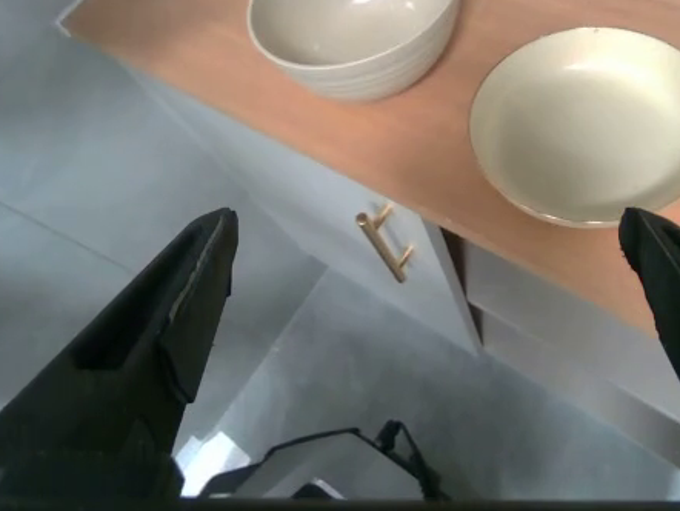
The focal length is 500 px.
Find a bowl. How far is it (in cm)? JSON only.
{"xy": [351, 16], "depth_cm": 41.1}
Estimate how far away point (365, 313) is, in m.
1.094
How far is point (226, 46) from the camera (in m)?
0.450
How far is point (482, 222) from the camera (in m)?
0.311
